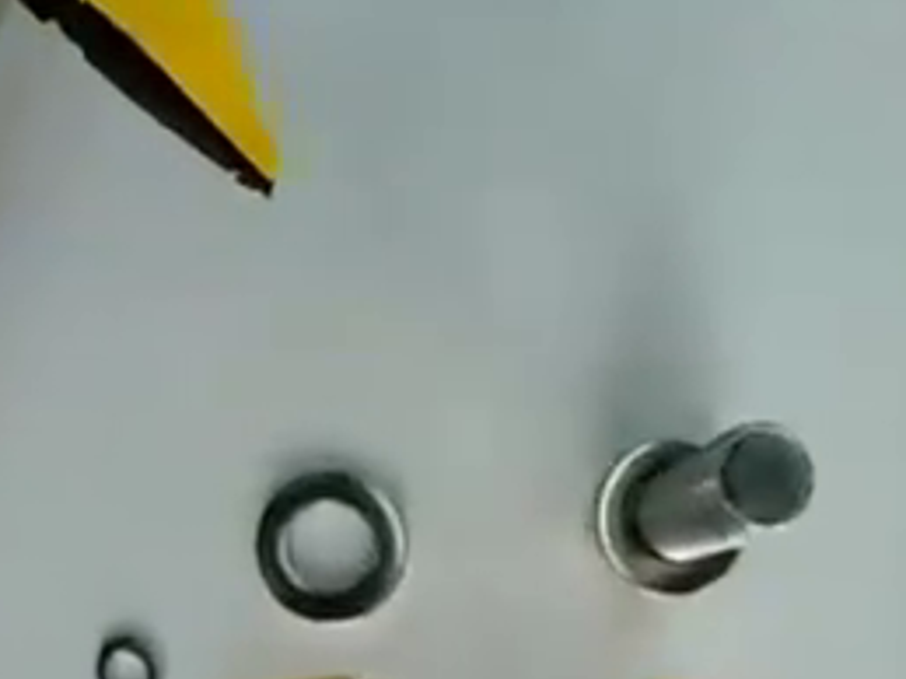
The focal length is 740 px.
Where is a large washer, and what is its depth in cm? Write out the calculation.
Location: (330, 540)
Endpoints: (330, 470), (330, 621)
Apparent size = 621 - 470 = 151 px
True size ≈ 3.5 cm
Distance = focal length * true size / apparent size = 740 * 3.5 / 151 = 17.2 cm
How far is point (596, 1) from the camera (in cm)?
22.4
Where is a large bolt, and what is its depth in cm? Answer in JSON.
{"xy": [701, 491], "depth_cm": 12.0}
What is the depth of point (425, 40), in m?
0.217
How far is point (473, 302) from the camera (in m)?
0.188
